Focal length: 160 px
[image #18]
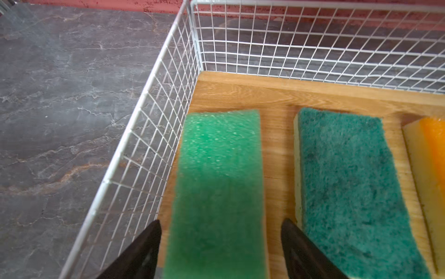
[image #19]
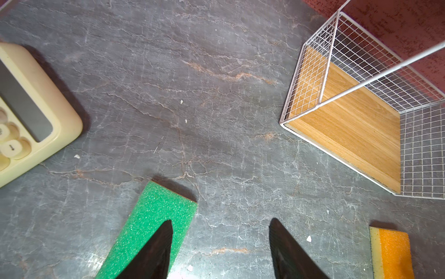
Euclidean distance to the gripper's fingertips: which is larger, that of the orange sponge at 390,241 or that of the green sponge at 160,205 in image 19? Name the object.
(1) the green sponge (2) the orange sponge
2
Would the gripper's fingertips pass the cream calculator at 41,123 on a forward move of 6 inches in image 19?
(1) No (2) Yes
2
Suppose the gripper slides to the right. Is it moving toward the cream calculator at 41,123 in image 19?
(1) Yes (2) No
2
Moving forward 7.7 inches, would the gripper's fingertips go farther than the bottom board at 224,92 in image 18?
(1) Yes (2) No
1
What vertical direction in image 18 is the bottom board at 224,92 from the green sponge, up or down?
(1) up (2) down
1
